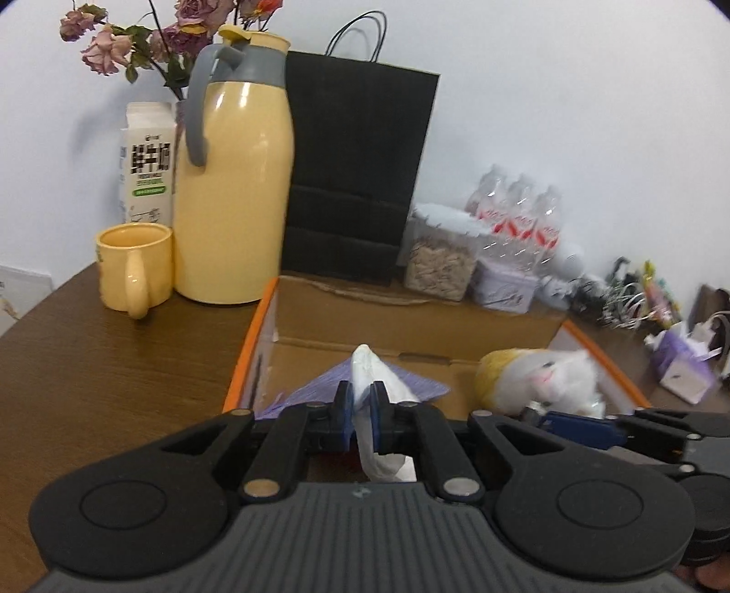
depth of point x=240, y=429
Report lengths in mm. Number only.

81

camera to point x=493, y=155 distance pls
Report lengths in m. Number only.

0.543

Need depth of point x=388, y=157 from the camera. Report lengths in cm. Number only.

43.8

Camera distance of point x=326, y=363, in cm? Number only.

31.3

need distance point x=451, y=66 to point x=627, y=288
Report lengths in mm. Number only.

600

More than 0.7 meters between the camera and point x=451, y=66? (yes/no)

no

